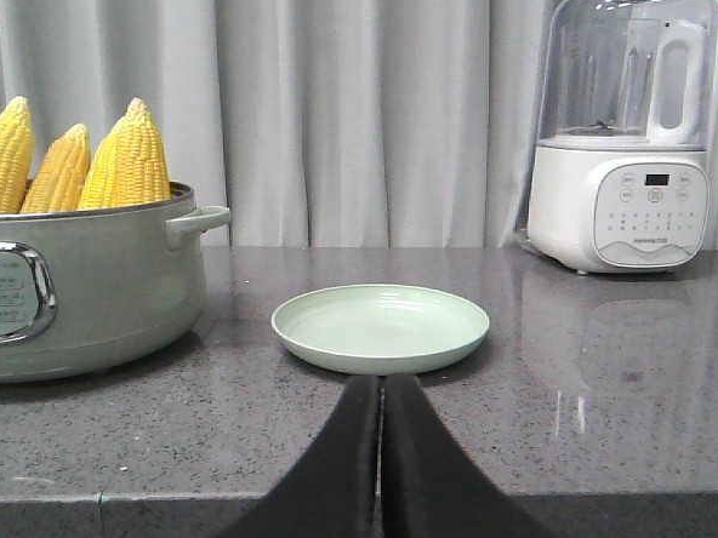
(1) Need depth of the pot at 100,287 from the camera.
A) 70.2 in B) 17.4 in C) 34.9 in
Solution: B) 17.4 in
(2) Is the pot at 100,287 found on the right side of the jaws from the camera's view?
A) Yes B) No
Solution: B) No
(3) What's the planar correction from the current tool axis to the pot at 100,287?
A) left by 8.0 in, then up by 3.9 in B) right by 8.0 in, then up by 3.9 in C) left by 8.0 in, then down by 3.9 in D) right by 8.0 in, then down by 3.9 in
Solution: C) left by 8.0 in, then down by 3.9 in
